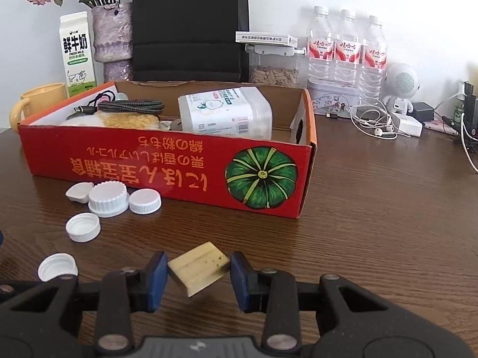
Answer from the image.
Give your best guess for how wide the small wooden block is. Answer: Around 0.8 inches, I'd say.
Pick the nearer of the small wooden block and the box at <231, 172>. Answer: The small wooden block is the nearer one.
Where along the depth axis is the white bottle cap at <58, 264>, counting from the camera? Answer: About 7.5 inches.
